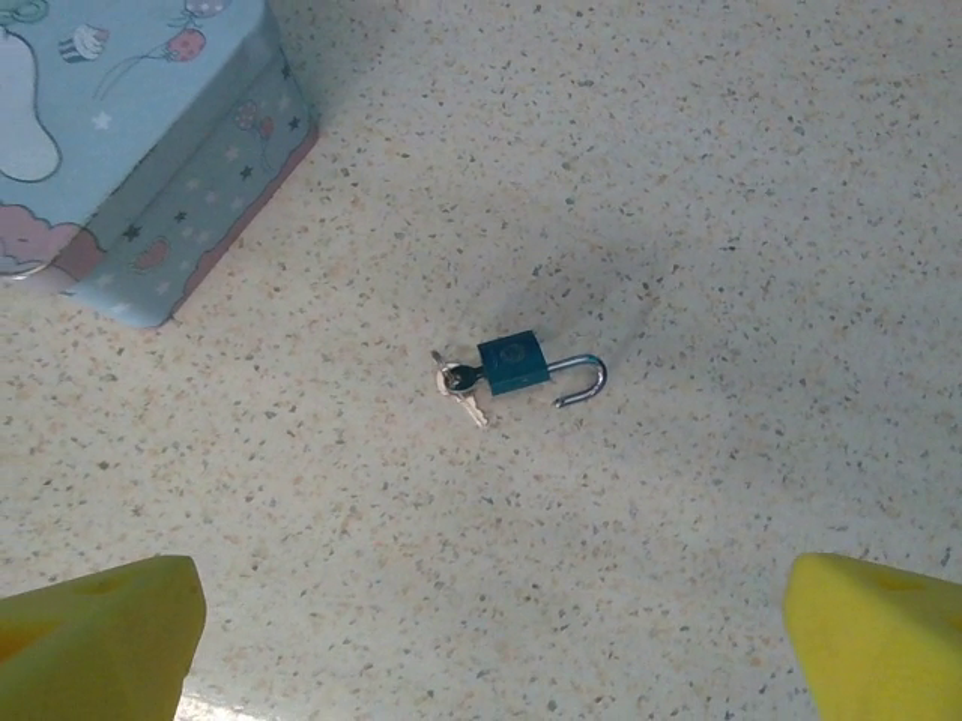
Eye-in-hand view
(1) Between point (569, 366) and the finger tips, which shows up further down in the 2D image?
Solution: the finger tips
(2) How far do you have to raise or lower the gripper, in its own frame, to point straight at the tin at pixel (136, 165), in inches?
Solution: up by 1.9 inches
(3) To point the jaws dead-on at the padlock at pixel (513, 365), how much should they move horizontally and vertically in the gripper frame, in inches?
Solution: right by 0.4 inches and down by 1.3 inches
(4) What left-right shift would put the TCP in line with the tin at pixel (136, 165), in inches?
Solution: left by 4.4 inches
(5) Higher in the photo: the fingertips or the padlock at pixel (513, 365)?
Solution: the padlock at pixel (513, 365)
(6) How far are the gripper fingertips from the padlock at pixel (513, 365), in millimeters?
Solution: 148 millimeters
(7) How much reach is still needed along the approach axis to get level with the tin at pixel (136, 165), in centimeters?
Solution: 12.6 centimeters
